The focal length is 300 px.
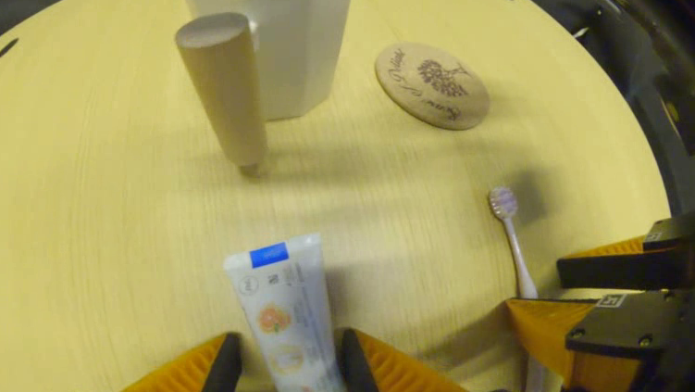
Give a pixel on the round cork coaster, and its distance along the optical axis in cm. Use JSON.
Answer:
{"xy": [433, 85], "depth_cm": 20.5}

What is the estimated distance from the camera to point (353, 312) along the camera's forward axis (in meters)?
0.149

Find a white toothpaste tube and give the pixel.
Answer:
(290,333)

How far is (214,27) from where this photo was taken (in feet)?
0.218

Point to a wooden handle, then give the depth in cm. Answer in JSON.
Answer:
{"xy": [224, 92], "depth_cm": 8.6}

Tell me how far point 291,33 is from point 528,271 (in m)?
0.218

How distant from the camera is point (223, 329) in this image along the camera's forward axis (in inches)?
5.15

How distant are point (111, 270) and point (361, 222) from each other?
150 mm

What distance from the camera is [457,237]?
0.174 metres

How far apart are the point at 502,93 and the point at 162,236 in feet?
0.946

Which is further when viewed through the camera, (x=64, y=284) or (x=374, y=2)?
(x=374, y=2)

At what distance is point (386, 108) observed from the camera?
19.2cm

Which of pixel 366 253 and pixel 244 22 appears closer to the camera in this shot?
pixel 244 22

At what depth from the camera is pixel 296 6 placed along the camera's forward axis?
9.5 cm

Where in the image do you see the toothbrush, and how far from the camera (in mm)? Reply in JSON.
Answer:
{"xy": [512, 240], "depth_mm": 178}

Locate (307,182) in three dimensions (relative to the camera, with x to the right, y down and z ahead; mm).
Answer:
(-22, -9, 165)

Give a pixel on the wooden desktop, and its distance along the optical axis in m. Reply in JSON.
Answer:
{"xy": [68, 203], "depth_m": 0.129}

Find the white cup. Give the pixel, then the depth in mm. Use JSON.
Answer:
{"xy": [290, 36], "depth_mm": 110}

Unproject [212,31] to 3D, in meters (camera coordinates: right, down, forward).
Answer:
(-0.035, -0.055, 0.066)

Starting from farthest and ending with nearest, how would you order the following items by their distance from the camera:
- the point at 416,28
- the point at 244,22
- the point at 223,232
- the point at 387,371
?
1. the point at 416,28
2. the point at 223,232
3. the point at 387,371
4. the point at 244,22

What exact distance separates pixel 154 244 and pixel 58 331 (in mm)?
107

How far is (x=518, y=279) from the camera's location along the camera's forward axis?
0.571ft

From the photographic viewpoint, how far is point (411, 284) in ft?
0.524
